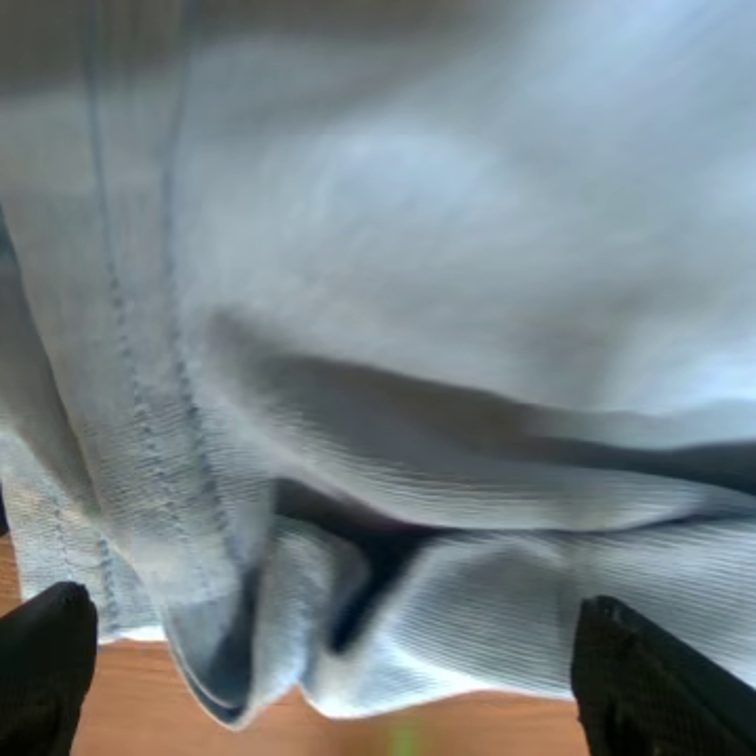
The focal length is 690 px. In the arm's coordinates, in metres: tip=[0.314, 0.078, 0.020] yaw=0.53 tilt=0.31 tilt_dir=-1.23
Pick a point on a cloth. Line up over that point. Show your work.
Cloth: at (473, 301)
Where the gripper would land: (341, 498)
Offset right in the picture ~ 0.016 m
Offset up in the picture ~ 0.037 m
Picture right, in the arm's axes = (cos(yaw), sin(yaw)) = (cos(0.53), sin(0.53)) = (0.863, 0.506)
Picture up, in the arm's axes = (-sin(yaw), cos(yaw)) = (-0.506, 0.863)
Move = offset right * picture right + offset up * picture up = 0.016 * (0.863, 0.506) + 0.037 * (-0.506, 0.863) = (-0.005, 0.040) m
Goal = tip + move = (0.314, 0.078) + (-0.005, 0.040) = (0.309, 0.118) m
Distance to move = sqrt((-0.005)**2 + 0.040**2) = 0.040 m
Lined up already (within 0.02 m)? 0.040 >= 0.02, so no
